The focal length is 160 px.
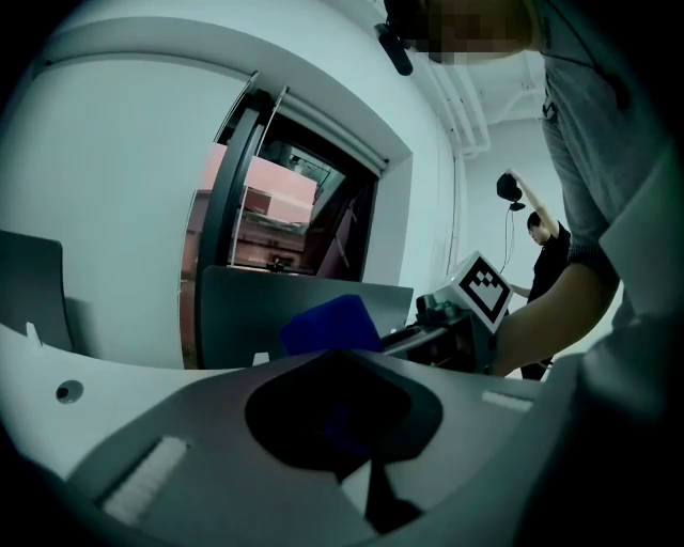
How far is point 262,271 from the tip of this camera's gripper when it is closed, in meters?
0.278

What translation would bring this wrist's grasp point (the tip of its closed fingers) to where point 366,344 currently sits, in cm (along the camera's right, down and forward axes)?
(1.8, 1.9, 4.0)

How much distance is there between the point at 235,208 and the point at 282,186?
0.466m

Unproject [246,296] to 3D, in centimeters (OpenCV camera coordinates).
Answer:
(-19.5, 5.2, 30.8)

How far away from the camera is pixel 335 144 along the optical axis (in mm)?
684

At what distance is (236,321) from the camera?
0.300 m

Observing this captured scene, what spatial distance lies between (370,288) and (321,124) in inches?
30.62

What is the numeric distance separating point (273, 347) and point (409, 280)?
2.523 ft

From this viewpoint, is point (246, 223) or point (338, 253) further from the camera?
point (338, 253)

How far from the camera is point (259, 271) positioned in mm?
318

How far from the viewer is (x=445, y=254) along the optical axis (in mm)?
1350

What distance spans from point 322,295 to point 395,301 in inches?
14.76

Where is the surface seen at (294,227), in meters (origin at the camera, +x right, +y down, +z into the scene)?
(-0.309, -0.306, 1.056)

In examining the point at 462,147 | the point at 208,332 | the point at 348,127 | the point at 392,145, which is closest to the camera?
the point at 208,332

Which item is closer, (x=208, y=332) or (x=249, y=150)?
(x=208, y=332)

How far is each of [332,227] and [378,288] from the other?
2.408ft

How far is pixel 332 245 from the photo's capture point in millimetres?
1168

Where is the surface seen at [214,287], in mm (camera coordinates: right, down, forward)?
(-242, 31, 266)

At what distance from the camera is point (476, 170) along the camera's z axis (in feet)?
4.819

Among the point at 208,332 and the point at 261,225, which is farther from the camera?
the point at 261,225

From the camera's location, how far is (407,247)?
0.802 metres

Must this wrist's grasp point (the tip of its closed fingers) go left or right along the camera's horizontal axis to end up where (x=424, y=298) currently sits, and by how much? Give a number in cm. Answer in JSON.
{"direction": "right", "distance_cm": 9.7}

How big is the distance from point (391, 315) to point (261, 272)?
54.5 centimetres

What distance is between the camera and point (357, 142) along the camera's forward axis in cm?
72.5

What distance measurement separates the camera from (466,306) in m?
0.123

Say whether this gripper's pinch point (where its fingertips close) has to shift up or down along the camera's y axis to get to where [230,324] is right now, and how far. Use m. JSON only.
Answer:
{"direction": "down", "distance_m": 0.057}

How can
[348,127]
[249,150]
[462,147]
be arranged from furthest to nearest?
[462,147] → [348,127] → [249,150]
